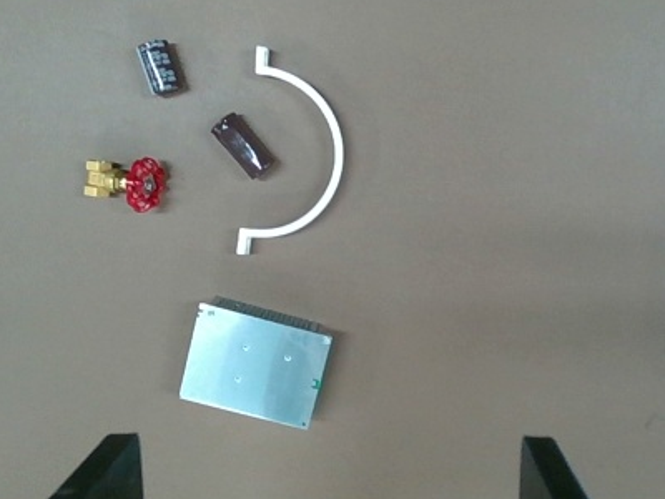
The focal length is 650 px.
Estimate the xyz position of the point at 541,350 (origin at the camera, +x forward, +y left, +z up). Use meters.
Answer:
(0.651, -0.214, -0.103)

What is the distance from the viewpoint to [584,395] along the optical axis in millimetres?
656

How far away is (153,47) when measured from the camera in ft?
1.971

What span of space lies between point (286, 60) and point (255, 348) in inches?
10.94

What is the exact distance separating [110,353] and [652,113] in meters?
0.594

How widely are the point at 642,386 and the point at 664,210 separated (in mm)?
184

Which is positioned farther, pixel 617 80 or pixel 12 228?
pixel 12 228

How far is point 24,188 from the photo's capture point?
25.68 inches

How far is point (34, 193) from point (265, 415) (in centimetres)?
31.6

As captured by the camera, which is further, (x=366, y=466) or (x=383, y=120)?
(x=366, y=466)

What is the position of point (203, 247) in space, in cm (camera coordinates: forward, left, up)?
(65.2, 12.8, 0.3)

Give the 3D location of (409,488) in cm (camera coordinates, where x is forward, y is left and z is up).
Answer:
(68.1, -8.2, -25.1)

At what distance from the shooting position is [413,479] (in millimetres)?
680

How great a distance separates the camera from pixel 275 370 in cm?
62.8

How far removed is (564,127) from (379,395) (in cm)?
32.7

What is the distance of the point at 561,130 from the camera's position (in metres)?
0.615

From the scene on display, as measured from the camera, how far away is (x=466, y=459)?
0.674 metres

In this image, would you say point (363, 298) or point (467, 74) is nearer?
point (467, 74)

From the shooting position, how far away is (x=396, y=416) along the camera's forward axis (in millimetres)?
670

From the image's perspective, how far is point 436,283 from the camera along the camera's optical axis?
64.5 centimetres

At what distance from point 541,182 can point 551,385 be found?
21.0cm
